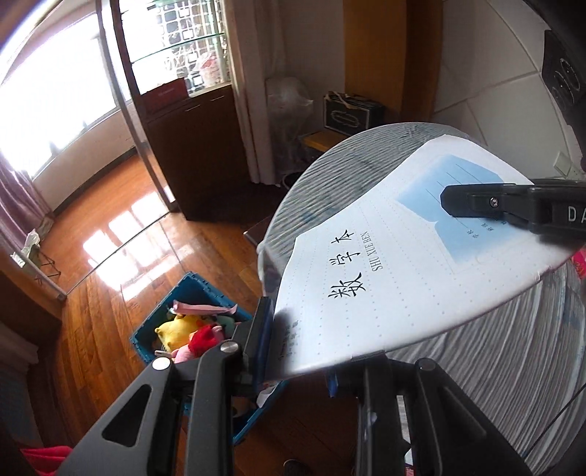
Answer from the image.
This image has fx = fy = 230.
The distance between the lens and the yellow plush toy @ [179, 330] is 673 mm.
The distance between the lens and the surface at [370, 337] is 80 mm.
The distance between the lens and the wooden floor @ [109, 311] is 1075 mm.
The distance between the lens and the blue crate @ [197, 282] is 838 mm.
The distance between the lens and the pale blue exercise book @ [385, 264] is 116 mm.
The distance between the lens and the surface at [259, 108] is 1158 mm.
